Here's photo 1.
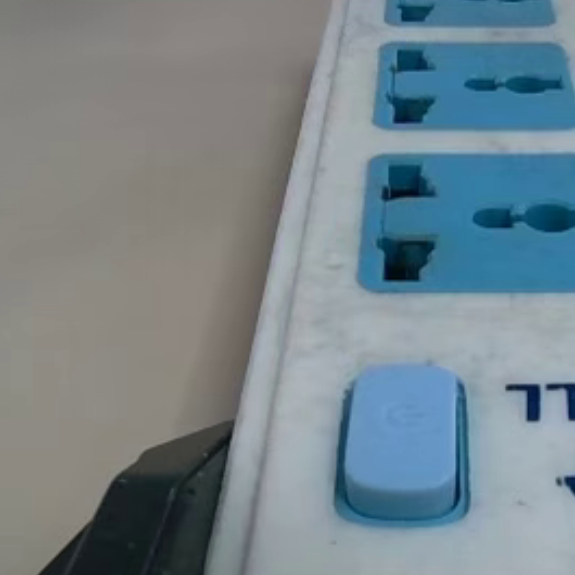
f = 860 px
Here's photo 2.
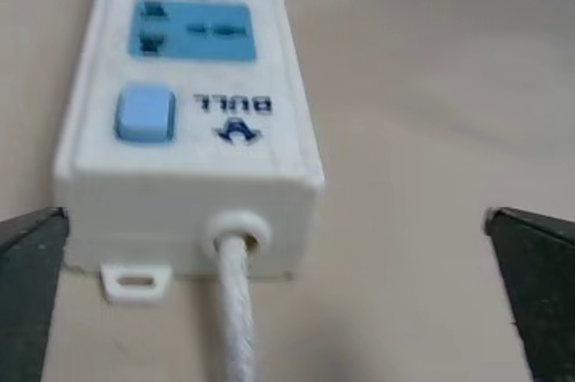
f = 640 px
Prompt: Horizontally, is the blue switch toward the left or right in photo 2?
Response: left

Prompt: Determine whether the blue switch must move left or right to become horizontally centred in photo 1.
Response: left

